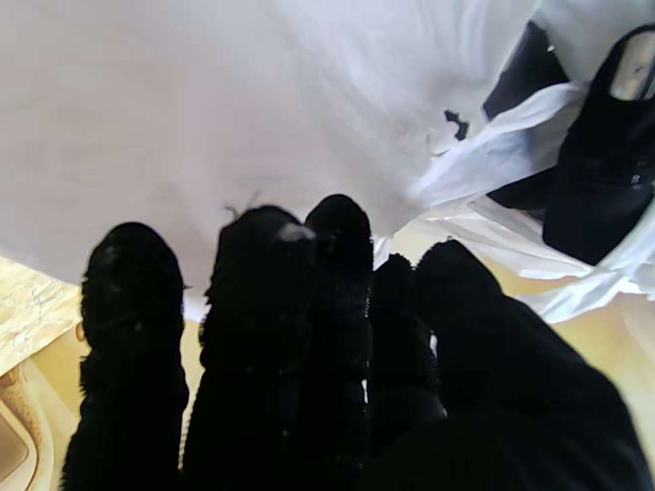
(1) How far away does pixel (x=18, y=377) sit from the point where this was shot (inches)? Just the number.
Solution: 15.0
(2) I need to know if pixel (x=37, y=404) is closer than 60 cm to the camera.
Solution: Yes.
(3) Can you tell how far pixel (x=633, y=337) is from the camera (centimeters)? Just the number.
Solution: 70.8
